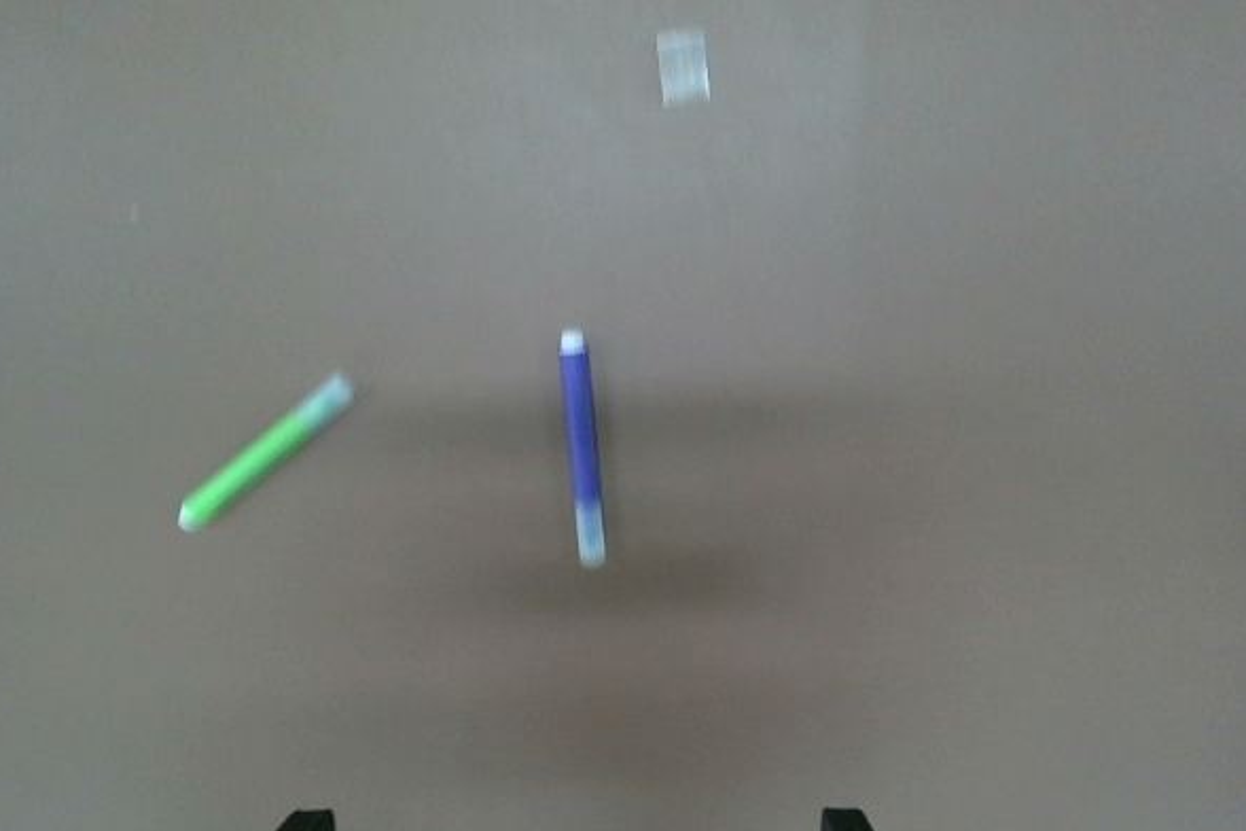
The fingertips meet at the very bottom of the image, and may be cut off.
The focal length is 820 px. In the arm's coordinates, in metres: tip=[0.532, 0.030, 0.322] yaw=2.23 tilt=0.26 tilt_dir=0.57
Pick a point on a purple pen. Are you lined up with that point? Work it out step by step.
Purple pen: at (579, 444)
Spot straight below the gripper: (625, 432)
Offset right in the picture ≈ -0.026 m
Offset up in the picture ≈ -0.005 m
Picture right, in the arm's axes = (cos(yaw), sin(yaw)) = (cos(2.23), sin(2.23)) = (-0.612, 0.790)
Picture up, in the arm's axes = (-sin(yaw), cos(yaw)) = (-0.790, -0.612)
Move = offset right · picture right + offset up · picture up = -0.026 · (-0.612, 0.790) + (-0.005) · (-0.790, -0.612) = (0.020, -0.017) m
Goal = tip + move = (0.532, 0.030) + (0.020, -0.017) = (0.552, 0.013) m
Distance to move = √(0.020² + (-0.017)²) = 0.026 m
Lined up (within 0.02 m)? 0.026 ≥ 0.02, so no
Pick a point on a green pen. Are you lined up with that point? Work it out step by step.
Green pen: at (261, 456)
Spot straight below the gripper: (625, 432)
Offset right in the picture ≈ -0.213 m
Offset up in the picture ≈ -0.009 m
Picture right, in the arm's axes = (cos(yaw), sin(yaw)) = (cos(2.23), sin(2.23)) = (-0.612, 0.790)
Picture up, in the arm's axes = (-sin(yaw), cos(yaw)) = (-0.790, -0.612)
Move = offset right · picture right + offset up · picture up = -0.213 · (-0.612, 0.790) + (-0.009) · (-0.790, -0.612) = (0.137, -0.163) m
Goal = tip + move = (0.532, 0.030) + (0.137, -0.163) = (0.669, -0.133) m
Distance to move = √(0.137² + (-0.163)²) = 0.213 m
Lined up (within 0.02 m)? 0.213 ≥ 0.02, so no
